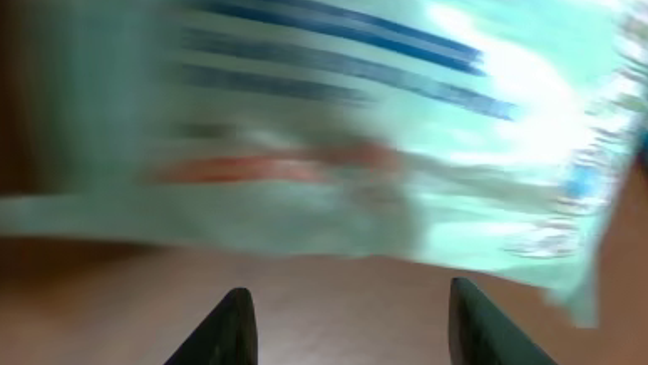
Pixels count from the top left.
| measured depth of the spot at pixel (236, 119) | 8.7 cm. |
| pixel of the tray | No tray visible. |
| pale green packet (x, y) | (329, 86) |
